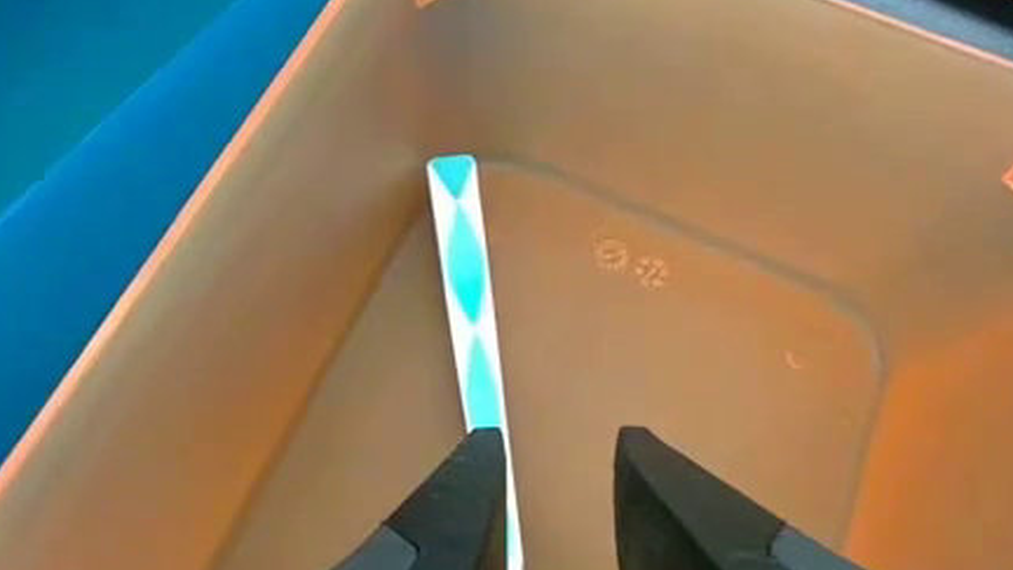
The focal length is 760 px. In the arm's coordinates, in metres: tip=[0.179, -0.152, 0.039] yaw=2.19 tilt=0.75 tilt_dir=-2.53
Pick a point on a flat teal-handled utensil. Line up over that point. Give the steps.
Flat teal-handled utensil: at (477, 364)
Where the gripper would land: (545, 524)
Offset right in the picture ≈ -0.013 m
Offset up in the picture ≈ 0.030 m
Picture right, in the arm's axes = (cos(yaw), sin(yaw)) = (cos(2.19), sin(2.19)) = (-0.580, 0.814)
Picture up, in the arm's axes = (-sin(yaw), cos(yaw)) = (-0.814, -0.580)
Move = offset right × picture right + offset up × picture up = -0.013 × (-0.580, 0.814) + 0.030 × (-0.814, -0.580) = (-0.017, -0.028) m
New position = tip + move = (0.179, -0.152) + (-0.017, -0.028) = (0.162, -0.180) m
Distance to move = √((-0.017)² + (-0.028)²) = 0.033 m
Already lined up (within 0.02 m)? 0.033 ≥ 0.02, so no
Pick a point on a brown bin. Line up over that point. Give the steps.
Brown bin: at (964, 320)
Where the gripper would land: (545, 524)
Offset right in the picture ≈ 0.080 m
Offset up in the picture ≈ 0.034 m
Picture right, in the arm's axes = (cos(yaw), sin(yaw)) = (cos(2.19), sin(2.19)) = (-0.580, 0.814)
Picture up, in the arm's axes = (-sin(yaw), cos(yaw)) = (-0.814, -0.580)
Move = offset right × picture right + offset up × picture up = 0.080 × (-0.580, 0.814) + 0.034 × (-0.814, -0.580) = (-0.074, 0.045) m
New position = tip + move = (0.179, -0.152) + (-0.074, 0.045) = (0.105, -0.107) m
Distance to move = √((-0.074)² + 0.045²) = 0.087 m
Already lined up (within 0.02 m)? 0.087 ≥ 0.02, so no
